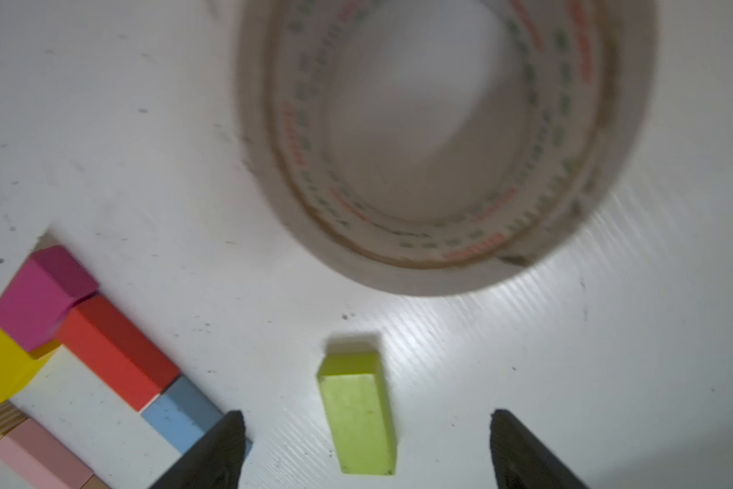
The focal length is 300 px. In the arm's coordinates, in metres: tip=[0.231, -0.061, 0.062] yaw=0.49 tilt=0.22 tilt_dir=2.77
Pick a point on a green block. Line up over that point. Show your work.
Green block: at (352, 385)
Spot straight below the gripper: (380, 334)
Error right in the picture ≈ -0.012 m
Error up in the picture ≈ -0.018 m
Picture right, in the arm's axes = (cos(yaw), sin(yaw)) = (cos(0.49), sin(0.49)) = (0.882, 0.471)
Picture up, in the arm's axes = (-sin(yaw), cos(yaw)) = (-0.471, 0.882)
Move = error right × picture right + error up × picture up = -0.012 × (0.882, 0.471) + (-0.018) × (-0.471, 0.882) = (-0.002, -0.022) m
New position = tip + move = (0.231, -0.061) + (-0.002, -0.022) = (0.229, -0.083) m
Length of the move = √((-0.002)² + (-0.022)²) = 0.022 m
Already lined up (within 0.02 m)? 0.022 ≥ 0.02, so no
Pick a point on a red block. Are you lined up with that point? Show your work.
Red block: at (98, 333)
Spot straight below the gripper: (380, 334)
Error right in the picture ≈ -0.152 m
Error up in the picture ≈ -0.006 m
Picture right, in the arm's axes = (cos(yaw), sin(yaw)) = (cos(0.49), sin(0.49)) = (0.882, 0.471)
Picture up, in the arm's axes = (-sin(yaw), cos(yaw)) = (-0.471, 0.882)
Move = error right × picture right + error up × picture up = -0.152 × (0.882, 0.471) + (-0.006) × (-0.471, 0.882) = (-0.131, -0.077) m
New position = tip + move = (0.231, -0.061) + (-0.131, -0.077) = (0.100, -0.138) m
Length of the move = √((-0.131)² + (-0.077)²) = 0.152 m
Lined up (within 0.02 m)? 0.152 ≥ 0.02, so no
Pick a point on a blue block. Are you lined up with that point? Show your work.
Blue block: at (180, 414)
Spot straight below the gripper: (380, 334)
Error right in the picture ≈ -0.111 m
Error up in the picture ≈ -0.052 m
Picture right, in the arm's axes = (cos(yaw), sin(yaw)) = (cos(0.49), sin(0.49)) = (0.882, 0.471)
Picture up, in the arm's axes = (-sin(yaw), cos(yaw)) = (-0.471, 0.882)
Move = error right × picture right + error up × picture up = -0.111 × (0.882, 0.471) + (-0.052) × (-0.471, 0.882) = (-0.073, -0.098) m
New position = tip + move = (0.231, -0.061) + (-0.073, -0.098) = (0.158, -0.159) m
Length of the move = √((-0.073)² + (-0.098)²) = 0.122 m
Lined up (within 0.02 m)? 0.122 ≥ 0.02, so no
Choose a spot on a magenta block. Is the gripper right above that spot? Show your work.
Magenta block: at (51, 283)
Spot straight below the gripper: (380, 334)
Error right in the picture ≈ -0.171 m
Error up in the picture ≈ 0.019 m
Picture right, in the arm's axes = (cos(yaw), sin(yaw)) = (cos(0.49), sin(0.49)) = (0.882, 0.471)
Picture up, in the arm's axes = (-sin(yaw), cos(yaw)) = (-0.471, 0.882)
Move = error right × picture right + error up × picture up = -0.171 × (0.882, 0.471) + 0.019 × (-0.471, 0.882) = (-0.160, -0.064) m
New position = tip + move = (0.231, -0.061) + (-0.160, -0.064) = (0.071, -0.125) m
Length of the move = √((-0.160)² + (-0.064)²) = 0.172 m
Lined up (within 0.02 m)? 0.172 ≥ 0.02, so no
